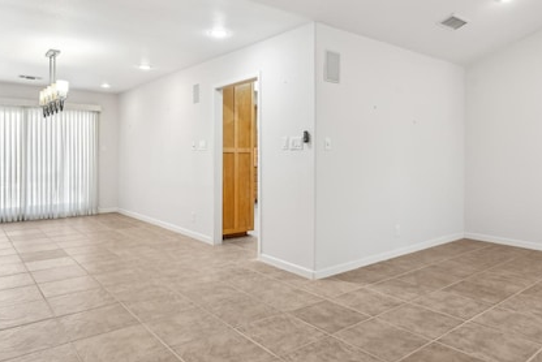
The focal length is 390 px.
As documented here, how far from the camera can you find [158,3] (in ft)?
11.1

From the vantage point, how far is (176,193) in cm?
625

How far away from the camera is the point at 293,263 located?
417 cm

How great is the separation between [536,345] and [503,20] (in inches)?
144

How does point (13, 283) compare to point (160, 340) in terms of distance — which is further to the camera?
point (13, 283)

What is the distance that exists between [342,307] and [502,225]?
142 inches

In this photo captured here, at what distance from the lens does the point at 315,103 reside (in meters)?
3.84

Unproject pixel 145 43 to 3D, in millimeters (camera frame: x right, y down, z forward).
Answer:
(-1540, -1688, 4583)

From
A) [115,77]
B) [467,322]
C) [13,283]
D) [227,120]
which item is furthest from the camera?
[115,77]

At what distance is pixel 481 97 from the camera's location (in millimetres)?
5653

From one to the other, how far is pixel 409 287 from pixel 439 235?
208 cm

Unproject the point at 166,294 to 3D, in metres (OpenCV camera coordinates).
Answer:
(-0.94, 1.00, 3.50)

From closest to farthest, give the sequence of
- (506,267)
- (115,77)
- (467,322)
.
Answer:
1. (467,322)
2. (506,267)
3. (115,77)

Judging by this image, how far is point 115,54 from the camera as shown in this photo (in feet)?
16.6

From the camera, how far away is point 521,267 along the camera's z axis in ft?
14.5

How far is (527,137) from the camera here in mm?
5233

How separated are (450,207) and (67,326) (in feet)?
16.5

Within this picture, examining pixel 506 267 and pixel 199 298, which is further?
pixel 506 267

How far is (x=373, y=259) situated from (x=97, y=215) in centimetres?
590

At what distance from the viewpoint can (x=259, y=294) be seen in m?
3.52

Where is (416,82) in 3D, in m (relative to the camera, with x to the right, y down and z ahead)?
(1.91, -1.30, 5.02)

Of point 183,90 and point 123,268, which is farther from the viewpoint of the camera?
point 183,90

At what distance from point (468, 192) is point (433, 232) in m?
1.05
